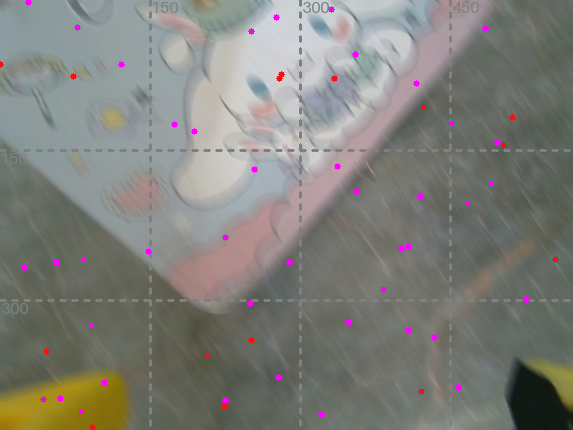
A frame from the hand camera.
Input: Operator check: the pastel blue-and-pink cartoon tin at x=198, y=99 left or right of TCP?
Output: left
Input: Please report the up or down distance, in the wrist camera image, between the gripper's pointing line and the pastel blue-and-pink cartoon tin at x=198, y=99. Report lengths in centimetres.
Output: 5.7 cm up
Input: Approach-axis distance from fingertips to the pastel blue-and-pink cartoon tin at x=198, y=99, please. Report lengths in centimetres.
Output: roughly 7.5 cm
